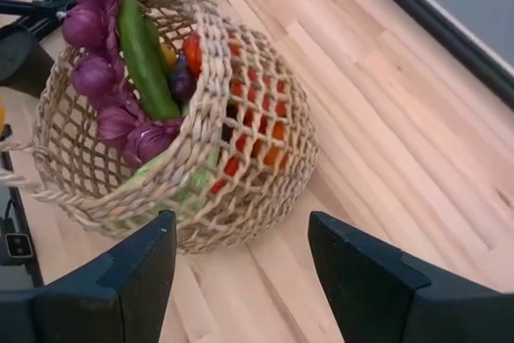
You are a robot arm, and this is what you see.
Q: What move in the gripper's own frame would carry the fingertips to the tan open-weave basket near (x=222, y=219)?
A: 0.4 cm left / 10.3 cm down / 18.3 cm forward.
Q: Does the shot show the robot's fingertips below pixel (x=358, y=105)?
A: Yes.
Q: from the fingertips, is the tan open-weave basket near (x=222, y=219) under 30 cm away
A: Yes.
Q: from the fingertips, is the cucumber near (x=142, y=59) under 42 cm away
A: Yes.
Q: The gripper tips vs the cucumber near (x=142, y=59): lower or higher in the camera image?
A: Lower.
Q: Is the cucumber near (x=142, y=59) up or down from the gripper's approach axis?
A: Up.
